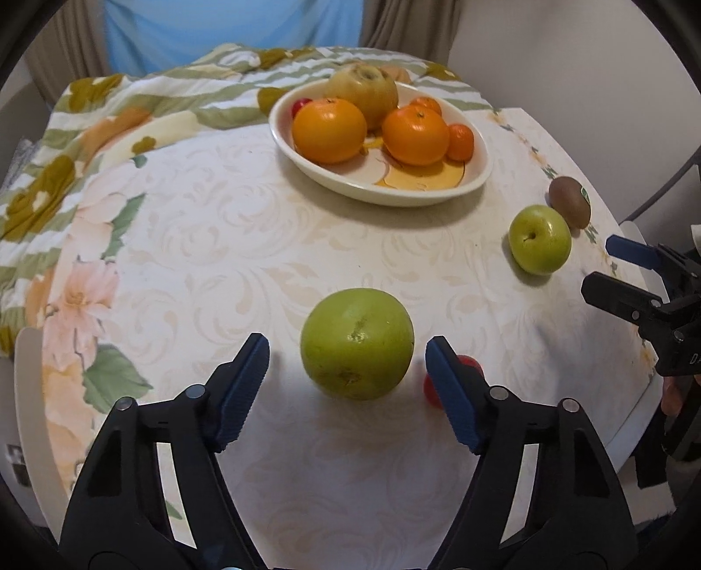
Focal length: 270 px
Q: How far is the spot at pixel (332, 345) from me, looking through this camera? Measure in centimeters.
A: 10.3
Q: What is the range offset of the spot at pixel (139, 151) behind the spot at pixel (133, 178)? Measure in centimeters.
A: 24.3
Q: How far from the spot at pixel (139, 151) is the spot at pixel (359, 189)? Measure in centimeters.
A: 60.5
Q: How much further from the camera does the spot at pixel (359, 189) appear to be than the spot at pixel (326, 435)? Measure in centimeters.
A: 4.1
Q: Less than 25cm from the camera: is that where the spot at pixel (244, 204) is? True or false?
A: True.
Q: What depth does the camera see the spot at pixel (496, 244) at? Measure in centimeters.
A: 19.5
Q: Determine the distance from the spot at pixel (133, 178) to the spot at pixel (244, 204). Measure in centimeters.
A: 14.6
